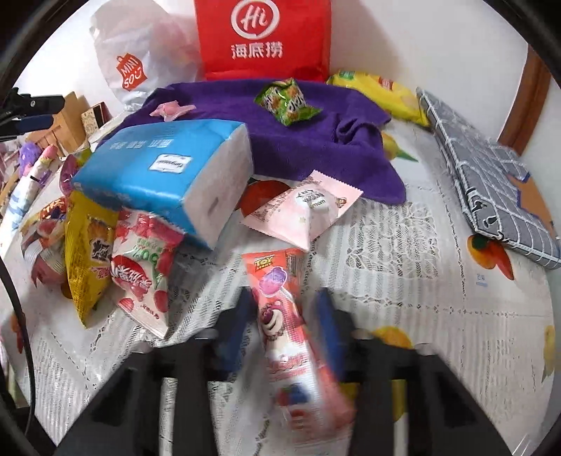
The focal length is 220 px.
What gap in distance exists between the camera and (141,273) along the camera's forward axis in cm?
10.5

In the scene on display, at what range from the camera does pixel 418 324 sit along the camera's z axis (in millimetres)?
113

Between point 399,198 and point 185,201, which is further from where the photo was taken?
point 399,198

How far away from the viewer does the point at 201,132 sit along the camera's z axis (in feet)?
0.417

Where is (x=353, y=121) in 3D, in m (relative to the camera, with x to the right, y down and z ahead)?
(0.069, -0.118, 0.186)

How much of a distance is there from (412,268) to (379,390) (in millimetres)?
109

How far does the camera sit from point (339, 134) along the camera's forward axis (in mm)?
180

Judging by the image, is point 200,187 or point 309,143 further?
point 309,143

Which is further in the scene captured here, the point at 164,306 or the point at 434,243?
the point at 434,243

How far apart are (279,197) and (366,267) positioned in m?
0.078

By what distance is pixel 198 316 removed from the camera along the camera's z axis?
0.390 ft

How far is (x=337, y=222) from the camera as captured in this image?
0.159 m

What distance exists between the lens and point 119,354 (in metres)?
0.094

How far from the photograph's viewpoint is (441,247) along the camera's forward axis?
0.143 m

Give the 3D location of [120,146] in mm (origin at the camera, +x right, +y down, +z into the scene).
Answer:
(-137, -77, 129)

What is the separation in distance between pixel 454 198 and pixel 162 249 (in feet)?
0.878

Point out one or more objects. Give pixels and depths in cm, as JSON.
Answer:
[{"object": "worktop", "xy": [421, 281], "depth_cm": 12.9}]

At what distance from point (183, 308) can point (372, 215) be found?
6.08 inches
